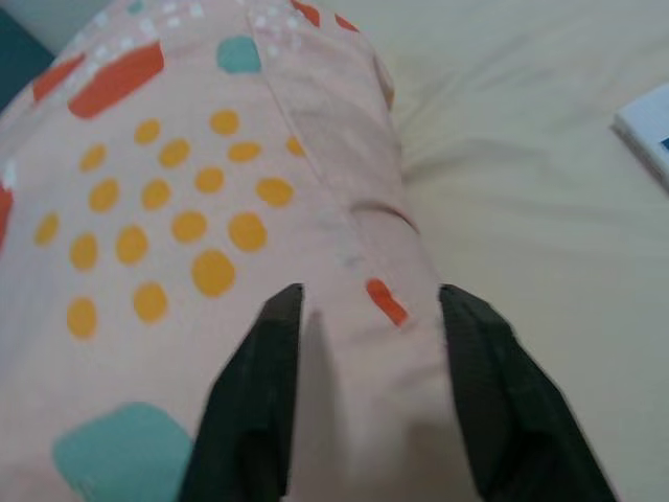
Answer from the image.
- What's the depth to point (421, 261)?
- Measured from the camera, point (421, 261) is 18.2 centimetres away.
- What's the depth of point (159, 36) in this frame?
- Point (159, 36) appears at a camera distance of 25.2 centimetres.
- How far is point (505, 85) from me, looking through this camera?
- Looking through the camera, point (505, 85) is about 32.3 centimetres away.
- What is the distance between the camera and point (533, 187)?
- From the lens, point (533, 187) is about 26.4 centimetres away.
